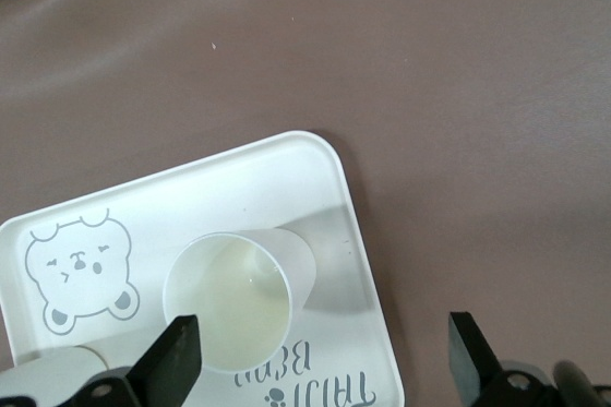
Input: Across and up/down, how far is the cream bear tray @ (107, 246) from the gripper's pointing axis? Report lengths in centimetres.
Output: Left: 18.5 cm and down: 2.5 cm.
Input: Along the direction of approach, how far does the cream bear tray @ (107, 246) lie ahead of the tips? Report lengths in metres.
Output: 0.175 m.
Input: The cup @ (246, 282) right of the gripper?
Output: Nope.
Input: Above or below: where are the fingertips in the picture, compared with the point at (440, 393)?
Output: Above.
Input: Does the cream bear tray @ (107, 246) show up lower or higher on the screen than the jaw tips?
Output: Higher.
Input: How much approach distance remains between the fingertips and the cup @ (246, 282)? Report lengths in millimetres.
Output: 147 mm.
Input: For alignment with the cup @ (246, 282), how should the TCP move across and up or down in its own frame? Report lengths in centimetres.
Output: Left: 6.7 cm and down: 4.4 cm.
